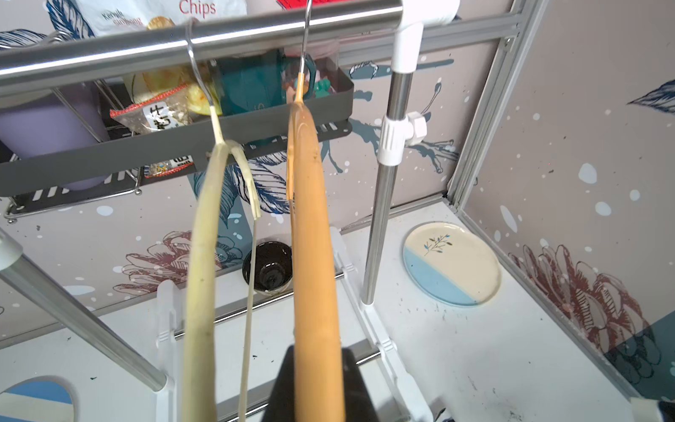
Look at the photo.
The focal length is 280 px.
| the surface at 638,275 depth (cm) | 50.7 |
